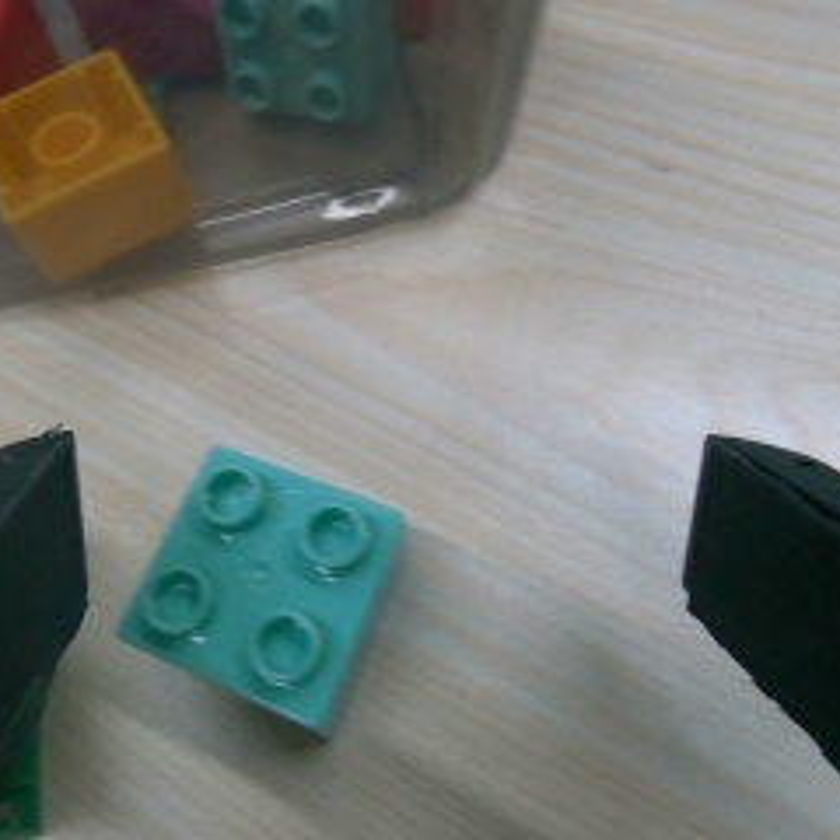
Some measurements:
From this photo, how wide is the teal block at pixel (260, 596)? Tell me briefly. Answer: About 3.1cm.
Tell me how far into the scene the teal block at pixel (260, 596) sits, measured from the camera. Tell me briefly. Answer: It's roughly 10.5cm from the lens.
